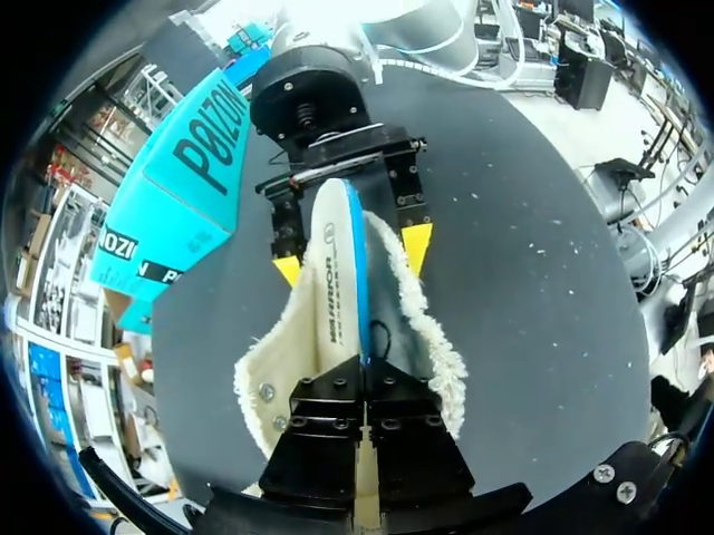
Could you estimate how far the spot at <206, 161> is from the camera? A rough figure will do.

23 centimetres.

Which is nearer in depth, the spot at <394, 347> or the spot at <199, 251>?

The spot at <394, 347>.

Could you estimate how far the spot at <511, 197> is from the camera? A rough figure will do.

17 centimetres.

